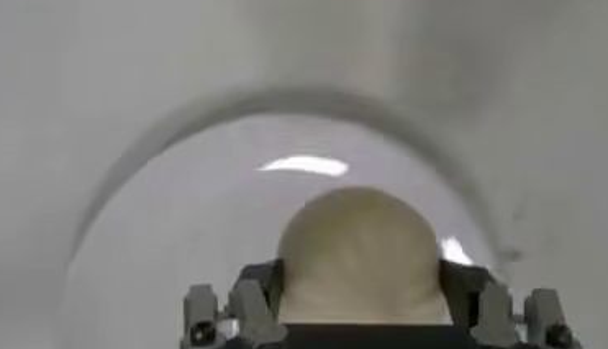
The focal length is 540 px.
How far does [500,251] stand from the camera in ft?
1.362

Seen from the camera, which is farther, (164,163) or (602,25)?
(602,25)

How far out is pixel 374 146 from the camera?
1.263 feet

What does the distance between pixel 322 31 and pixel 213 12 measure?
3.16 inches

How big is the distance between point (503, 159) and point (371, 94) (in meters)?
0.116

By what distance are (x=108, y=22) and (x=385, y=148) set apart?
21.8 cm

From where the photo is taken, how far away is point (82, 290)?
0.374 metres

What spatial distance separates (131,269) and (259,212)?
0.313 ft

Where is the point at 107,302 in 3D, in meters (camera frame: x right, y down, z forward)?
(-0.133, 0.087, 0.382)

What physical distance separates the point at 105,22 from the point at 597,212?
401 mm

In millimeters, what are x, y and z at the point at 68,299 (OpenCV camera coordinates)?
(-154, 81, 369)

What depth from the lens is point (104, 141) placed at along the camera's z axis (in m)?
0.394

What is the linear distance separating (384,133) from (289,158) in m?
0.075

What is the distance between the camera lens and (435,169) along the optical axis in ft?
1.342

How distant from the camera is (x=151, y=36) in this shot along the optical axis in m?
0.394

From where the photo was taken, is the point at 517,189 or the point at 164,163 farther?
the point at 517,189

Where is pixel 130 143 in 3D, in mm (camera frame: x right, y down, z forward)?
(-123, -23, 395)

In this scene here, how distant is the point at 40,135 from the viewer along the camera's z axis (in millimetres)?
391

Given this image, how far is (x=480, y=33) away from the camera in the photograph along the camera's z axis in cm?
40.8

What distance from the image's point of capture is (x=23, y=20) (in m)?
0.389
